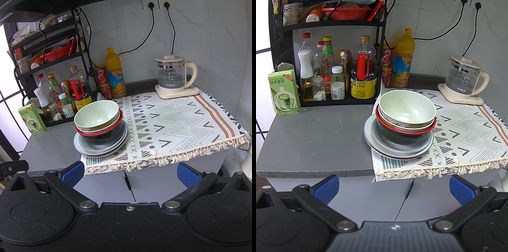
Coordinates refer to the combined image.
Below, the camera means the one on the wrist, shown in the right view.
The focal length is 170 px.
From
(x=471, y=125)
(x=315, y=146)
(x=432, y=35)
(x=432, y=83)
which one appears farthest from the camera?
(x=432, y=83)

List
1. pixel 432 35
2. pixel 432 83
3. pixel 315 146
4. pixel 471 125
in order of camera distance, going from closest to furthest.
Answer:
1. pixel 315 146
2. pixel 471 125
3. pixel 432 35
4. pixel 432 83

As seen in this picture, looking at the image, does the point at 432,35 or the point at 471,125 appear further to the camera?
the point at 432,35

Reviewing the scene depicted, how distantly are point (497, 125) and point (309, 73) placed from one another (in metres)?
0.81

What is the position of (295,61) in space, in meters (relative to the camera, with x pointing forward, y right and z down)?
(0.657, -0.398, -0.296)

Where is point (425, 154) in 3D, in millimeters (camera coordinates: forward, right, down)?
(470, 124, 82)

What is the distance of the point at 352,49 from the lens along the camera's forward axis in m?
0.68

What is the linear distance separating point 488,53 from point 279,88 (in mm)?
1045

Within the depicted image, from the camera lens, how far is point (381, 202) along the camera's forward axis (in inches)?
24.11

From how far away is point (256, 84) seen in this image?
0.70 m

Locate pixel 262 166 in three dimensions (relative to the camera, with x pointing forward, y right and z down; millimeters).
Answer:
(388, -353, 111)

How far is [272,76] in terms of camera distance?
1.496 feet

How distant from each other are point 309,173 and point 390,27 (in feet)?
2.12

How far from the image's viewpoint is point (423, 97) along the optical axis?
1.546ft

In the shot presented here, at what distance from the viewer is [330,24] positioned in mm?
456

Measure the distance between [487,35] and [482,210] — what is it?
98.3 centimetres

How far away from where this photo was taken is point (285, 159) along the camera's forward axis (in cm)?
42.0

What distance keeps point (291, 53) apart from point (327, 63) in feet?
0.75

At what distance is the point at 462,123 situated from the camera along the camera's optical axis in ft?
2.01

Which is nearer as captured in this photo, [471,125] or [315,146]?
[315,146]

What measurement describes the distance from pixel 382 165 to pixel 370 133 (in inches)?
3.56

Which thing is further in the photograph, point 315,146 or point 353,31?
point 353,31

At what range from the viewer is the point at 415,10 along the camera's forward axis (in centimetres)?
60.2
